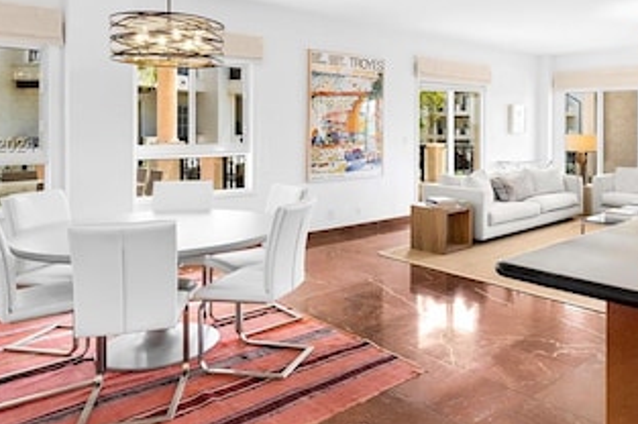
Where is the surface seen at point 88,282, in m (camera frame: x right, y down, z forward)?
(-0.91, 0.27, 2.62)

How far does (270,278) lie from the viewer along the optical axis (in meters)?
2.99

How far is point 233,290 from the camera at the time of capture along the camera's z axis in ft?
9.97

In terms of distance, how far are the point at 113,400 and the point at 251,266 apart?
918 mm

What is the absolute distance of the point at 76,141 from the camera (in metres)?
4.84

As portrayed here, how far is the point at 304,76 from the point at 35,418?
425 cm

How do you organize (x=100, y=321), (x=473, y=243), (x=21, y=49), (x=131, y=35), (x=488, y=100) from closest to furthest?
(x=100, y=321), (x=131, y=35), (x=21, y=49), (x=473, y=243), (x=488, y=100)

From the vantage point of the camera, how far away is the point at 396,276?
192 inches

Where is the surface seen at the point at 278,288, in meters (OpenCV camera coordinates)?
(-0.18, 0.37, 3.04)

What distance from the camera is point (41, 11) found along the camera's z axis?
465 cm

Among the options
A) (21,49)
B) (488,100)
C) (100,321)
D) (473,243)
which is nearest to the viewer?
(100,321)

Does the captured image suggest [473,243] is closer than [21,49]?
No

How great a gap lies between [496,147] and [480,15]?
110 inches

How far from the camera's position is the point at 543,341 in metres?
3.24

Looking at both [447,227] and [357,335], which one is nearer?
[357,335]

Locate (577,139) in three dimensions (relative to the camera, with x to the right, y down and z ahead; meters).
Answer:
(3.70, -1.02, 7.55)

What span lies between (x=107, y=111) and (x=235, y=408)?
3.04 m

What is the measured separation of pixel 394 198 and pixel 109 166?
347 cm

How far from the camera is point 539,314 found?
3.66m

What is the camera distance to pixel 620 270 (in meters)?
1.29

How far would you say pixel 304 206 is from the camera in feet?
10.00

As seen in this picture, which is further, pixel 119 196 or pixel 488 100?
pixel 488 100

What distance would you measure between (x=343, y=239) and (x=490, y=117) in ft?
10.8
